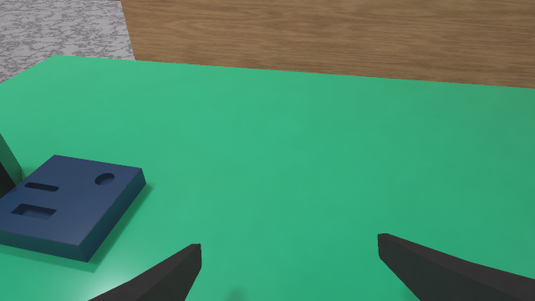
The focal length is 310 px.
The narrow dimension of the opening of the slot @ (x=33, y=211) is 9 mm.
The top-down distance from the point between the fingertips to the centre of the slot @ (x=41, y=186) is 184 mm.
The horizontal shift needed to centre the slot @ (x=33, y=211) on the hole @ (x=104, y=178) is 46 mm.
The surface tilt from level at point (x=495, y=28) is 90°.
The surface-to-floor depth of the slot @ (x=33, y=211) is 6 mm.
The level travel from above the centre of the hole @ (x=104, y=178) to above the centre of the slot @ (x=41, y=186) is 42 mm.
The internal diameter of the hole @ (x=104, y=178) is 14 mm.
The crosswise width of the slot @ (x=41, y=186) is 5 mm.
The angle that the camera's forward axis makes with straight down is 52°.
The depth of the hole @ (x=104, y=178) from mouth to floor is 5 mm.
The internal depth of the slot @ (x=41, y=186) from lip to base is 6 mm.
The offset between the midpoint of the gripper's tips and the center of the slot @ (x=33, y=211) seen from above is 170 mm.
